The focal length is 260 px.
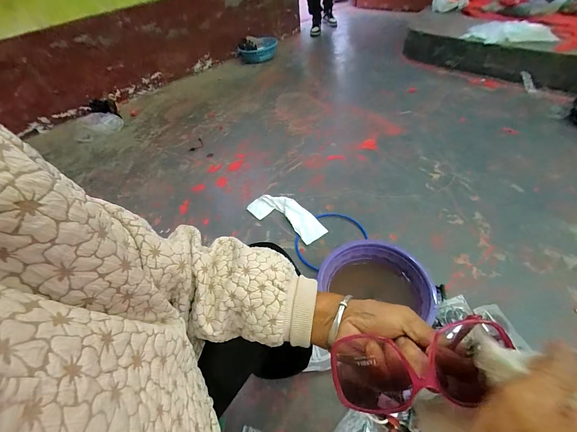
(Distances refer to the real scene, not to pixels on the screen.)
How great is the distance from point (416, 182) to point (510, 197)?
34.3cm

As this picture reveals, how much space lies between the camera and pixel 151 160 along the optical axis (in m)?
1.359

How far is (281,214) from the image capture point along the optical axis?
104.1 centimetres

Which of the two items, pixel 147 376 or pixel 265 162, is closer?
pixel 147 376

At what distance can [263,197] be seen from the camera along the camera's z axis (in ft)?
3.542

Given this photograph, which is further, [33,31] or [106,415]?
[33,31]

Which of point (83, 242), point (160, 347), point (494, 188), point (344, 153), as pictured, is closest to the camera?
point (83, 242)

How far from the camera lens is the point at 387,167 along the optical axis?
1212 millimetres

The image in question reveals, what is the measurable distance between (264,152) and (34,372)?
1375mm

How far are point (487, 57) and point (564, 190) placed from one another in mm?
1315

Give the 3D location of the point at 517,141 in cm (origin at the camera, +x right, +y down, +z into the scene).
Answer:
(111.7, -36.7, 129.0)

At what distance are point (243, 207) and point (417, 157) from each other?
2.755 feet

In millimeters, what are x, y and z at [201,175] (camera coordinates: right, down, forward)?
(-425, -199, 1287)

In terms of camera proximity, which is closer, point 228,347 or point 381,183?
point 228,347

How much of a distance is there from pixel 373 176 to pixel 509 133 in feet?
2.592

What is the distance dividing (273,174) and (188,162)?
44.8 cm

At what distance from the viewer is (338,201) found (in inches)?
43.10

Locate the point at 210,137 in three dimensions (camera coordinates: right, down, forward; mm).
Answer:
(-470, -472, 1583)

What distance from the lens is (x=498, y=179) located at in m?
1.121

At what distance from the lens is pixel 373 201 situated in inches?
42.90

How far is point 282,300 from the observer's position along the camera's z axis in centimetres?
26.8

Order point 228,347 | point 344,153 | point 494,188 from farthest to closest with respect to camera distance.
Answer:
1. point 344,153
2. point 494,188
3. point 228,347

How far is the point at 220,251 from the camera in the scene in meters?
0.313
